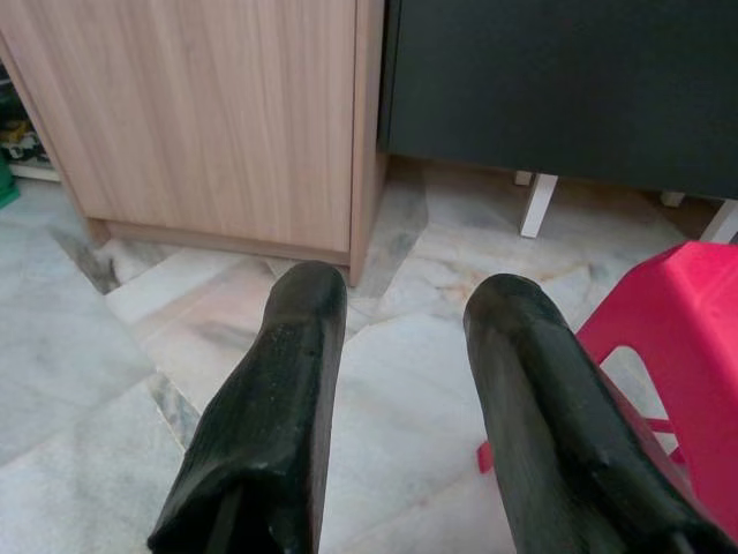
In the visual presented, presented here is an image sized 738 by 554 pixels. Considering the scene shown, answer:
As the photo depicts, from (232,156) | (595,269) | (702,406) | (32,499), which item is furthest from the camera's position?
(595,269)

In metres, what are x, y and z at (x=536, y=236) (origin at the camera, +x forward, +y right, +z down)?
(1.141, 0.406, -0.099)

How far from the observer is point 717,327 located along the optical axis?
310 mm

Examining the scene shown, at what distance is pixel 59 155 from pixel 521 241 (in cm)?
98.2

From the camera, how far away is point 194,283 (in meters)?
0.949

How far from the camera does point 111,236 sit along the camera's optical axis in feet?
3.367

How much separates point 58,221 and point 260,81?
2.251 feet

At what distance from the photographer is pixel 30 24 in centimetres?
69.7

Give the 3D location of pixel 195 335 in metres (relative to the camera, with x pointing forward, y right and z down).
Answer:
(0.852, -0.319, 0.107)

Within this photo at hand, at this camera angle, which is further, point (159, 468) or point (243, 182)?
point (243, 182)

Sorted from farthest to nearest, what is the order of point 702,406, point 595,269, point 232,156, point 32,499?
point 595,269, point 232,156, point 32,499, point 702,406

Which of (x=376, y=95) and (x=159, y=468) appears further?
(x=376, y=95)

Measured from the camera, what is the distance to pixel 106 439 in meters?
0.701

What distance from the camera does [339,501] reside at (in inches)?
25.65

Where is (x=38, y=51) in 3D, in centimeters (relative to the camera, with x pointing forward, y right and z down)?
(72.4, -51.5, -34.9)

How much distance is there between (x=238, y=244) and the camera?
0.958 meters

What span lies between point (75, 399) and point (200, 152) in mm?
451

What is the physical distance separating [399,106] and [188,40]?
372mm

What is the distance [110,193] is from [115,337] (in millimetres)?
281

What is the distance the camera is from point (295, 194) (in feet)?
2.740

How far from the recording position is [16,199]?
44.48 inches

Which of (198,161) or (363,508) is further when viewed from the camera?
(198,161)

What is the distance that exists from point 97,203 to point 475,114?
0.753 meters
